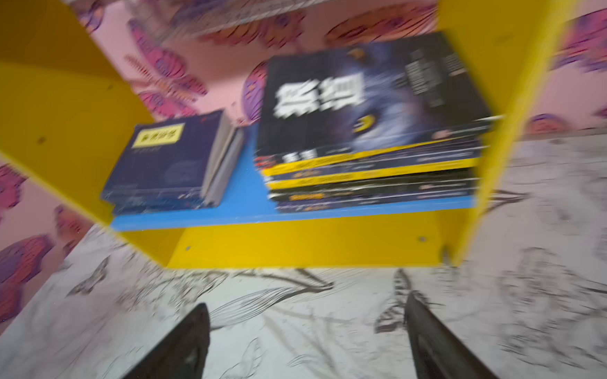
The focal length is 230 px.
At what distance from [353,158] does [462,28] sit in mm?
160

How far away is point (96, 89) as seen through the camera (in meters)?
0.359

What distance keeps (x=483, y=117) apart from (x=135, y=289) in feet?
1.934

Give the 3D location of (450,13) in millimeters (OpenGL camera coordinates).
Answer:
(158, 177, -243)

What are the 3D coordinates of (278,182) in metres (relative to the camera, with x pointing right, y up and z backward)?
(-0.028, 0.007, -0.260)

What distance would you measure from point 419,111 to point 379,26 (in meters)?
0.258

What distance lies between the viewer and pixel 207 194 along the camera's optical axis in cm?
30.7

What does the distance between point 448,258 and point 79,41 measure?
0.605m

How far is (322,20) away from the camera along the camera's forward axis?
39.0 cm

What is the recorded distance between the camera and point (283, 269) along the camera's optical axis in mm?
398

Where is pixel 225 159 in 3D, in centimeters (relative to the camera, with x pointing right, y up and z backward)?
(-11.3, 4.1, -34.0)

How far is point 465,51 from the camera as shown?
0.220 meters

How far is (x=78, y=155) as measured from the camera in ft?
1.086

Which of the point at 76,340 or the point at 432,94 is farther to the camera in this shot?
the point at 76,340

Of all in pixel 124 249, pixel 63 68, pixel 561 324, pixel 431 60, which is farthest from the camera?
pixel 124 249

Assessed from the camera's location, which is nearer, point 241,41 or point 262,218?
point 262,218

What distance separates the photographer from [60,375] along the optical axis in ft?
1.288

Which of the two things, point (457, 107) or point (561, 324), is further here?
point (561, 324)

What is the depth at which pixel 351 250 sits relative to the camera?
37.5cm

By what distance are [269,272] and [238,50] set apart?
0.396 metres

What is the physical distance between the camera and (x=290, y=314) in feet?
1.153

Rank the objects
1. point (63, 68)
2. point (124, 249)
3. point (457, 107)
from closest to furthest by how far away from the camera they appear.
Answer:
point (457, 107)
point (63, 68)
point (124, 249)

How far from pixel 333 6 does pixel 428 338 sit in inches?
17.29
